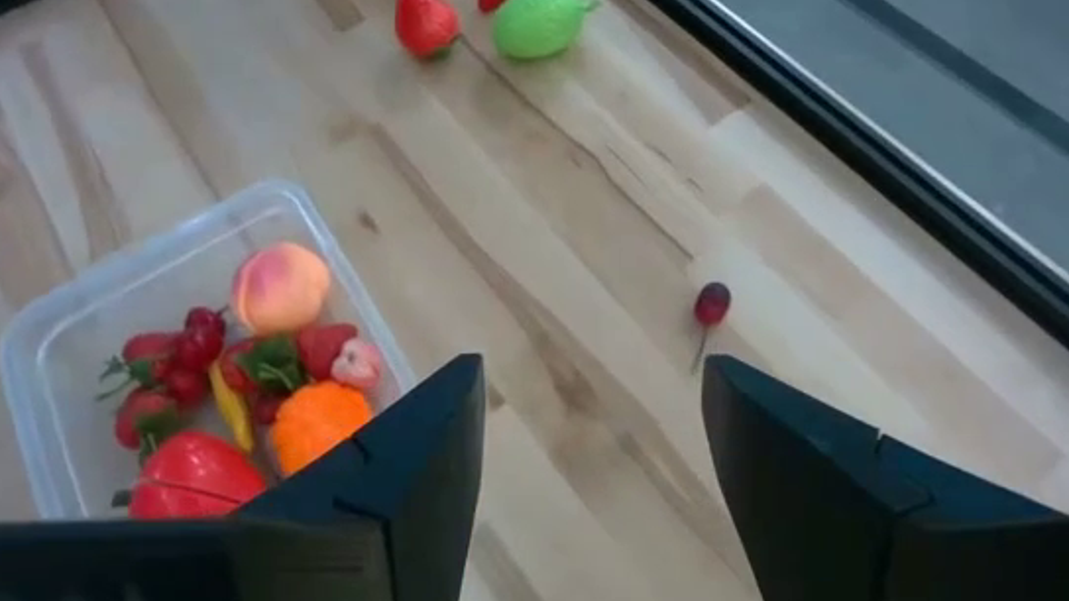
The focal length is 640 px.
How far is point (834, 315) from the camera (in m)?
0.377
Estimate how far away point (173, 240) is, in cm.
34.3
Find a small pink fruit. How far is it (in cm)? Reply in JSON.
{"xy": [280, 293], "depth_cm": 35.0}
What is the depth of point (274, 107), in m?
0.467
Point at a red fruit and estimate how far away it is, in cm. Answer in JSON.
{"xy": [319, 340], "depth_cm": 34.9}
